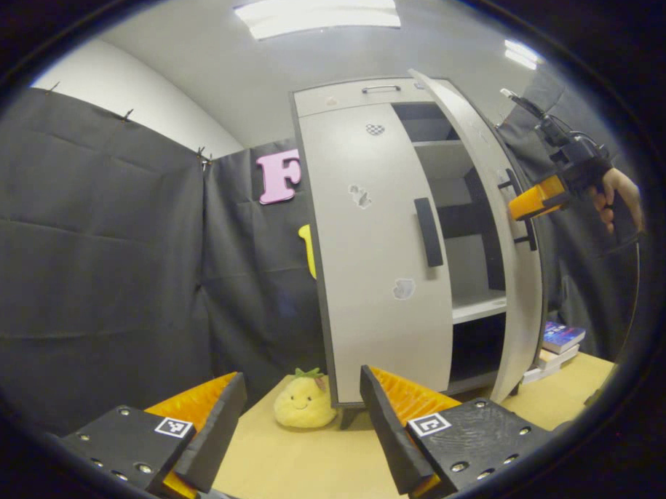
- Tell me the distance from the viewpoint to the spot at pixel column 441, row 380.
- It's about 443 mm away.
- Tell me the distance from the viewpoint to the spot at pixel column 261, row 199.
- It's about 1174 mm away.
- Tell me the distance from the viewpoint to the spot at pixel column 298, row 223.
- It's about 1145 mm away.
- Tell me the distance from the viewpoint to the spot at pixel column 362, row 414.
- It's about 576 mm away.
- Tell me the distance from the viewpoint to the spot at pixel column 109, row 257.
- It's about 550 mm away.
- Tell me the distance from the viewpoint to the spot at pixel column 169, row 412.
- It's about 65 mm away.
